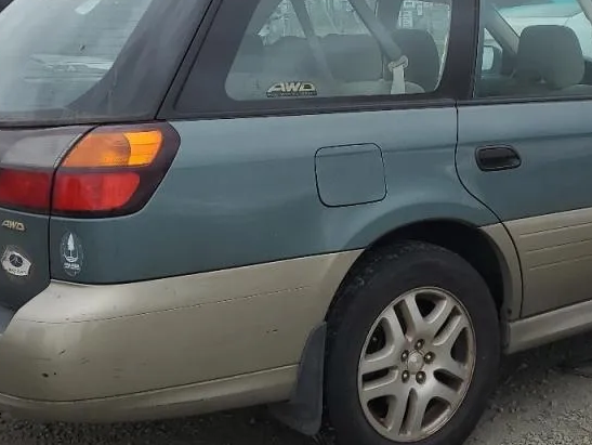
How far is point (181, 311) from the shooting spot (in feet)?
8.94

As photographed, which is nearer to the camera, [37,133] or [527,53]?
[37,133]

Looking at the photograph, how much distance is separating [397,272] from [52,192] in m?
0.98

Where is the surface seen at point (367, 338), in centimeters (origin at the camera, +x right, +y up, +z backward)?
(21, -33, -301)

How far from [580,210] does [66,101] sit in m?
1.69

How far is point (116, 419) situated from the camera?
9.15 ft

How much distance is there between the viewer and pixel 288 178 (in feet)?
9.30

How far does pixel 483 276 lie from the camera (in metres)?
3.38

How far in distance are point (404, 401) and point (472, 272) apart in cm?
45

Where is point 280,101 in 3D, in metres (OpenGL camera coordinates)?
(-0.04, 0.34, -2.94)

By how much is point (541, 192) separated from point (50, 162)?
1.55 metres

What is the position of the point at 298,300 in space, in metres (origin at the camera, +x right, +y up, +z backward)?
(0.01, -0.21, -2.87)

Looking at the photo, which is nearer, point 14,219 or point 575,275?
point 14,219

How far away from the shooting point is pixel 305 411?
9.79 feet

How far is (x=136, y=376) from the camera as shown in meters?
2.73

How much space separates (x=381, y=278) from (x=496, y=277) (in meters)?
0.55

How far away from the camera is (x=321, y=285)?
2901mm

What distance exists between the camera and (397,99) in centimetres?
315

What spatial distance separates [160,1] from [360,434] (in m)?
1.36

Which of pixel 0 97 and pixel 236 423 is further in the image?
pixel 236 423

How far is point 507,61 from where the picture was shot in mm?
3415
